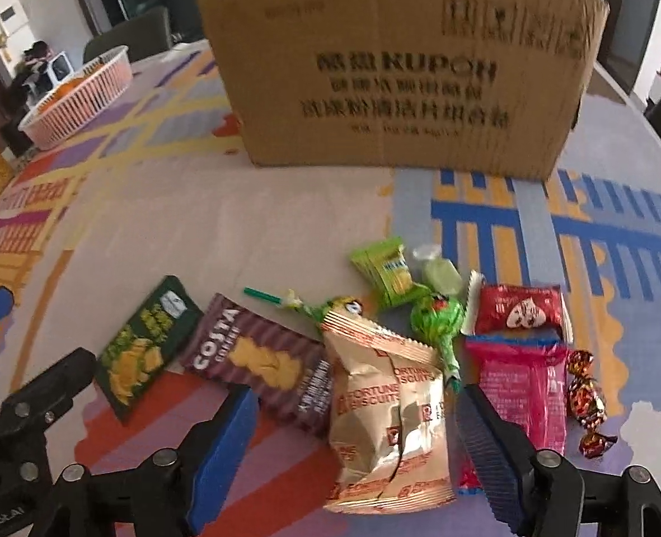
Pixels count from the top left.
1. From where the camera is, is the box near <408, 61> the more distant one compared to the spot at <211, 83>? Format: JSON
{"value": false}
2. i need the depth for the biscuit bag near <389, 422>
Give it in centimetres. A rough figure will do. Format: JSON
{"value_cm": 11}
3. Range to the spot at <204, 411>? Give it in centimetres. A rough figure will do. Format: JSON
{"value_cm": 16}
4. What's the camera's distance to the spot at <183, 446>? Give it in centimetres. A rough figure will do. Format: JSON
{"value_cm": 8}
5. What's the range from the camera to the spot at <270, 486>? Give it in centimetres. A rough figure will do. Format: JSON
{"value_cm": 14}
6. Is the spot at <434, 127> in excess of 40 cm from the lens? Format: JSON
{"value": false}
